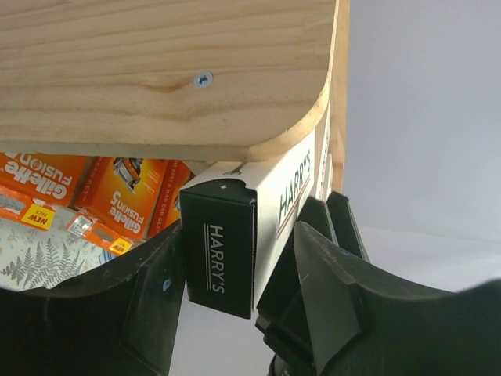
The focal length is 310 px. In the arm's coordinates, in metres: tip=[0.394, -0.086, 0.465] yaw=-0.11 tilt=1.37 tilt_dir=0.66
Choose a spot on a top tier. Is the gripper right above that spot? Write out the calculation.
Top tier: at (98, 74)
Where the gripper would land: (241, 227)
Error right in the picture ≈ 0.004 m
Error up in the picture ≈ 0.079 m
Picture right, in the arm's axes = (cos(yaw), sin(yaw)) = (cos(-0.11), sin(-0.11)) = (0.994, -0.110)
Picture up, in the arm's axes = (-sin(yaw), cos(yaw)) = (0.110, 0.994)
Move = error right × picture right + error up × picture up = 0.004 × (0.994, -0.110) + 0.079 × (0.110, 0.994) = (0.013, 0.078) m
New position = tip + move = (0.394, -0.086) + (0.013, 0.078) = (0.407, -0.008) m
Length of the move = √(0.013² + 0.078²) = 0.079 m
Lined up (within 0.02 m)? 0.079 ≥ 0.02, so no
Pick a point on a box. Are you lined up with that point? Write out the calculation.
Box: at (240, 207)
Where the gripper would land: (241, 227)
Error right in the picture ≈ -0.037 m
Error up in the picture ≈ 0.016 m
Picture right, in the arm's axes = (cos(yaw), sin(yaw)) = (cos(-0.11), sin(-0.11)) = (0.994, -0.110)
Picture up, in the arm's axes = (-sin(yaw), cos(yaw)) = (0.110, 0.994)
Move = error right × picture right + error up × picture up = -0.037 × (0.994, -0.110) + 0.016 × (0.110, 0.994) = (-0.035, 0.020) m
New position = tip + move = (0.394, -0.086) + (-0.035, 0.020) = (0.359, -0.066) m
Length of the move = √((-0.035)² + 0.020²) = 0.040 m
Lined up (within 0.02 m)? 0.040 ≥ 0.02, so no
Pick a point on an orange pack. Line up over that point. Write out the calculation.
Orange pack: at (119, 193)
Where the gripper would land: (241, 227)
Error right in the picture ≈ 0.163 m, after correcting for the viewing angle (in raw pixels, the point is left of the landing spot)
Error up in the picture ≈ -0.013 m, after correcting for the viewing angle (in raw pixels, the point is above the landing spot)
Picture right, in the arm's axes = (cos(yaw), sin(yaw)) = (cos(-0.11), sin(-0.11)) = (0.994, -0.110)
Picture up, in the arm's axes = (-sin(yaw), cos(yaw)) = (0.110, 0.994)
Move = error right × picture right + error up × picture up = 0.163 × (0.994, -0.110) + (-0.013) × (0.110, 0.994) = (0.161, -0.031) m
New position = tip + move = (0.394, -0.086) + (0.161, -0.031) = (0.555, -0.117) m
Length of the move = √(0.161² + (-0.031)²) = 0.164 m
Lined up to begin with (within 0.02 m)? 0.164 ≥ 0.02, so no
